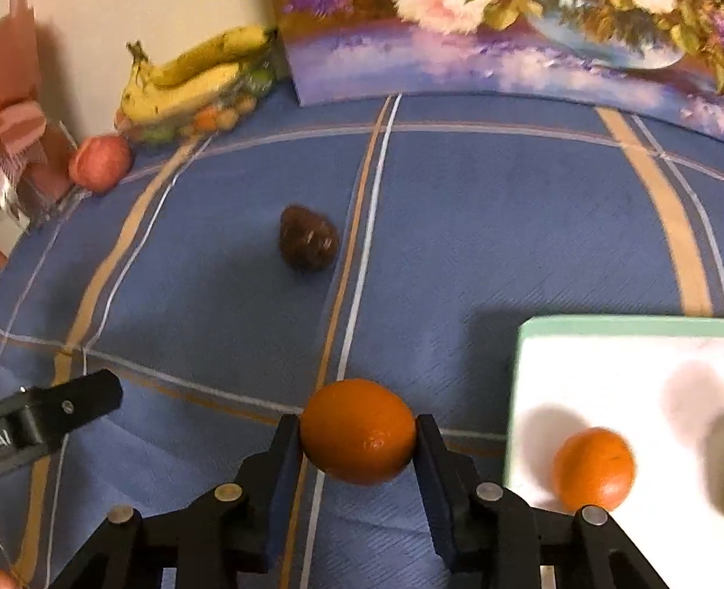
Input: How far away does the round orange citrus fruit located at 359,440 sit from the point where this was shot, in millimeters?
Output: I'd estimate 93 mm.
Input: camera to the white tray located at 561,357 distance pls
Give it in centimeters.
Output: The depth is 14.2 cm.
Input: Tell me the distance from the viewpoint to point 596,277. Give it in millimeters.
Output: The depth is 161 mm.
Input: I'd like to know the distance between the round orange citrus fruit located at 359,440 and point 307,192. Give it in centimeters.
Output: Roughly 18.6 cm in a straight line.
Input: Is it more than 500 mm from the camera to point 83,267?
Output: No.
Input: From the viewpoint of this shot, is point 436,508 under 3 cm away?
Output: No.
